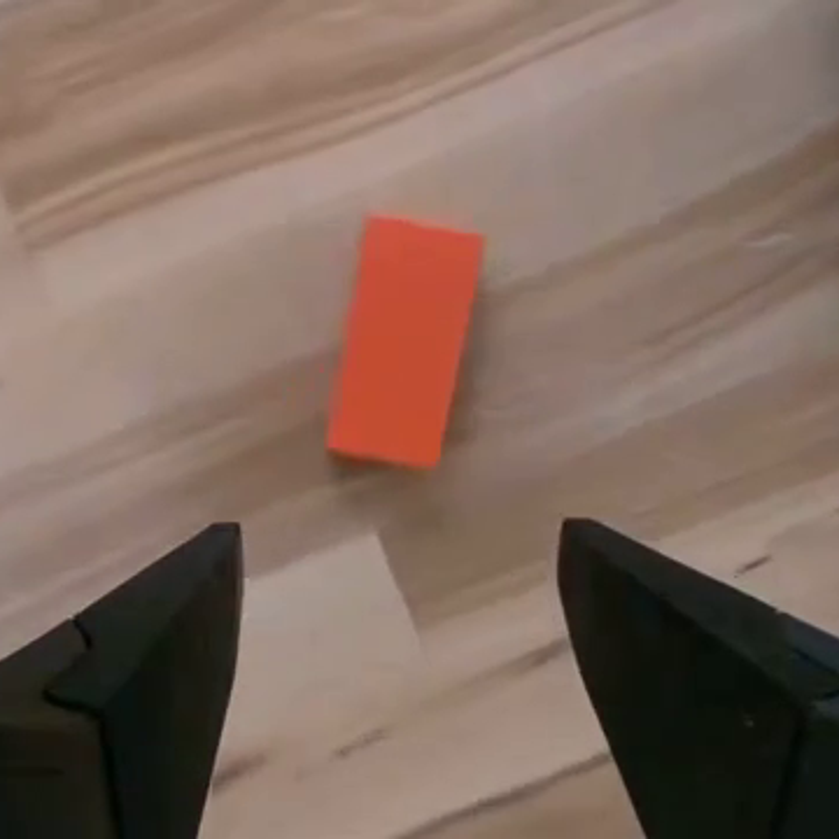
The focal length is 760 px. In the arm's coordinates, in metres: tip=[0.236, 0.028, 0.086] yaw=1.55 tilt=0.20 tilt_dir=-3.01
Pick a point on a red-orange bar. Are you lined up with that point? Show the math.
Red-orange bar: pixel (409, 343)
Going straight down, the gripper lands at: (390, 438)
Error right in the image ≈ 0.004 m
Error up in the image ≈ 0.024 m
Image right, in the arm's axes = (cos(yaw), sin(yaw)) = (cos(1.55), sin(1.55)) = (0.021, 1.000)
Image up, in the arm's axes = (-sin(yaw), cos(yaw)) = (-1.000, 0.021)
Move = error right × image right + error up × image up = 0.004 × (0.021, 1.000) + 0.024 × (-1.000, 0.021) = (-0.024, 0.005) m
Goal = tip + move = (0.236, 0.028) + (-0.024, 0.005) = (0.212, 0.033) m
Distance to move = √((-0.024)² + 0.005²) = 0.025 m
Lined up (within 0.02 m)? 0.025 ≥ 0.02, so no
